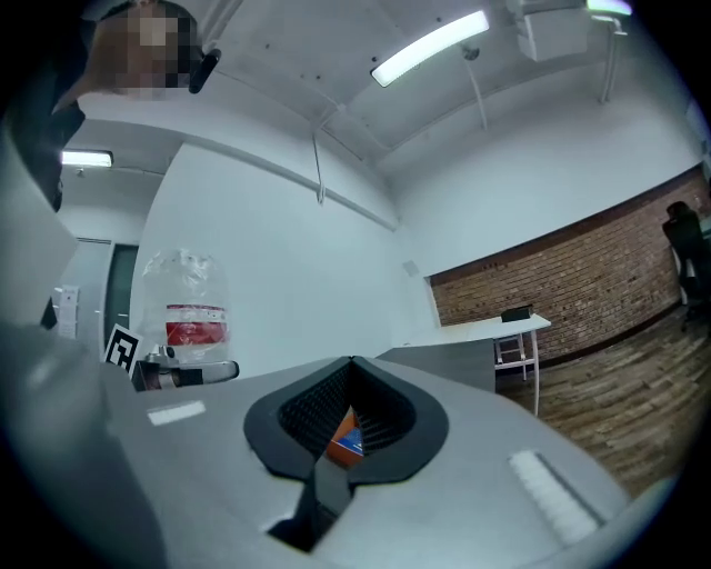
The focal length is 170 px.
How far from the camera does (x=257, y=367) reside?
0.632 meters

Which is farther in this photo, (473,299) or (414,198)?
(414,198)

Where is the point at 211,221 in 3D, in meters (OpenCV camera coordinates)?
(-0.676, -0.256, 0.629)

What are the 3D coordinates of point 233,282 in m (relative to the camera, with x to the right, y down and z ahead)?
(-0.547, 0.030, 0.663)

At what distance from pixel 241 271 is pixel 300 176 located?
0.805m

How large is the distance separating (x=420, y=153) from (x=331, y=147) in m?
1.234

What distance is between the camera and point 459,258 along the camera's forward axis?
1.684 m

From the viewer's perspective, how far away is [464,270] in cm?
173.0

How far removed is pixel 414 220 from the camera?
6.750 ft

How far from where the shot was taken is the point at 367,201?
1.682 m

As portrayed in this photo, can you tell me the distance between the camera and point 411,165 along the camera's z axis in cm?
209.5

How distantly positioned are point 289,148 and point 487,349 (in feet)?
6.085

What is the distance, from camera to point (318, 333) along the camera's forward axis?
91.1 cm

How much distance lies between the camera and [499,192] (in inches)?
53.66

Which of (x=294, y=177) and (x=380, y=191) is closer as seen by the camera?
(x=294, y=177)

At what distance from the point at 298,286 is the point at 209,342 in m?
0.586

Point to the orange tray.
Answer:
[347, 437]

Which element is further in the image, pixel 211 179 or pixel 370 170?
pixel 370 170
